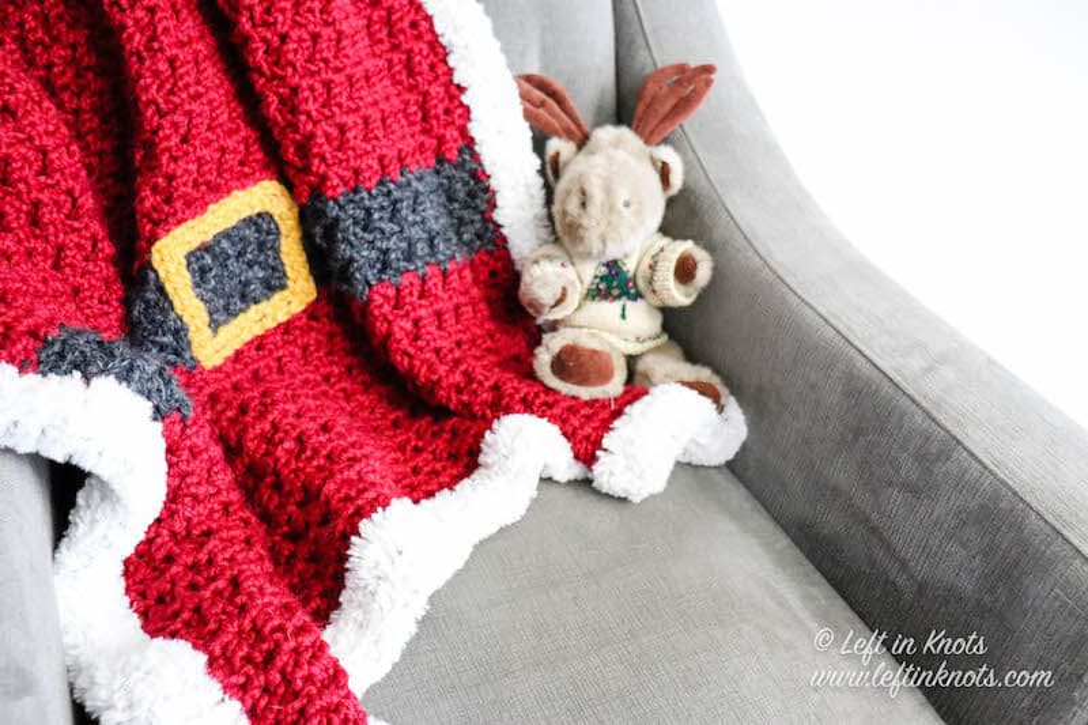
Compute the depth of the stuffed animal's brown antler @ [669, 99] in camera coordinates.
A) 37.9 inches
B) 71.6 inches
A)
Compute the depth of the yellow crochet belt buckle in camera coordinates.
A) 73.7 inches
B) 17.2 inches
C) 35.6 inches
C)
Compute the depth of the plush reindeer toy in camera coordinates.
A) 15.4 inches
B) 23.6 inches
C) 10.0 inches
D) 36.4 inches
D)
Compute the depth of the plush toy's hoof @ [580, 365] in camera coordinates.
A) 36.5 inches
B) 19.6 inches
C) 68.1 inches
A)
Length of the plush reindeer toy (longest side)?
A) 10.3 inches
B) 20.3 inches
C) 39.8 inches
A)
